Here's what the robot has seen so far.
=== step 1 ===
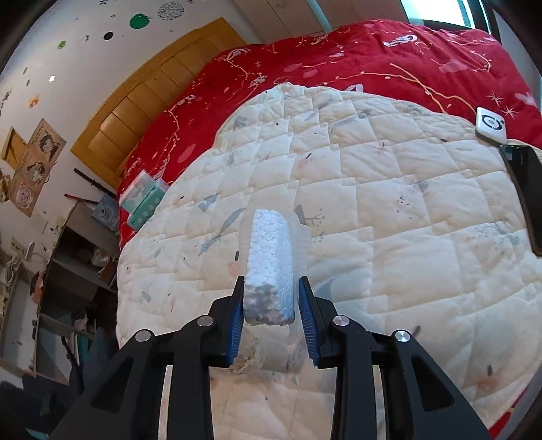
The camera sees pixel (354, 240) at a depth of 19.5 cm.
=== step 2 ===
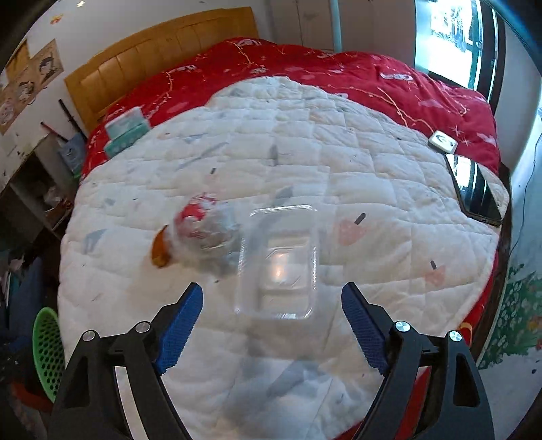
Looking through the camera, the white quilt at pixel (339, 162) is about 26.5 cm away.
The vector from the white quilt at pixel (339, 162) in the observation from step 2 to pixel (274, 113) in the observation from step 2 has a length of 24.6 cm.
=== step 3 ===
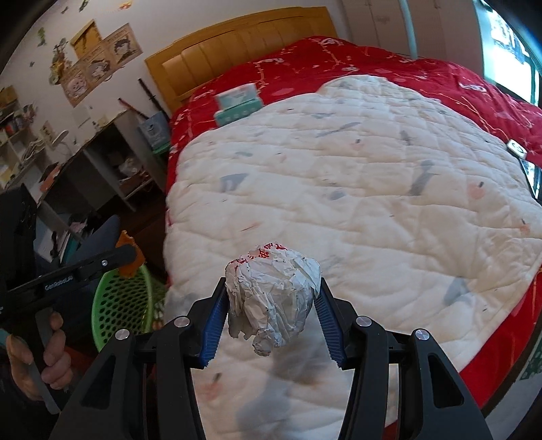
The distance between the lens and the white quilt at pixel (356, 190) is 24.5 cm.
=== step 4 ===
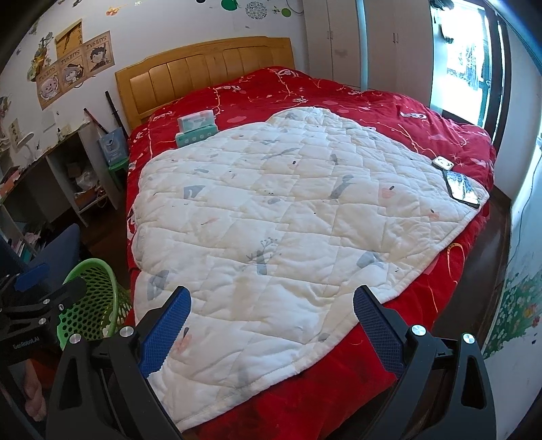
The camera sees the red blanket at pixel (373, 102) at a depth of 100.9 cm.
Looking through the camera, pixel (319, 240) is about 26.7 cm away.
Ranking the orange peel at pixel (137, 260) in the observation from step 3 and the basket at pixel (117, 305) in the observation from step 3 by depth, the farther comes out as the basket.
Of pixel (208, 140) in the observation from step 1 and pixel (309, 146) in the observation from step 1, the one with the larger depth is pixel (208, 140) in the observation from step 1.
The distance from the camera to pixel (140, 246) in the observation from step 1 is 42.6 cm.
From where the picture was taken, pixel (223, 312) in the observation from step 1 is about 8.4 cm away.
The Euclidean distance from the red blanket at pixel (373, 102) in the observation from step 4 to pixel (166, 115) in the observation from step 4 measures 141.0 cm.
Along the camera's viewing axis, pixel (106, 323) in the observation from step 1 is 145.9 cm out.
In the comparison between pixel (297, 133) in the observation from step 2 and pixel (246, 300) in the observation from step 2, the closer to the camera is pixel (246, 300) in the observation from step 2.
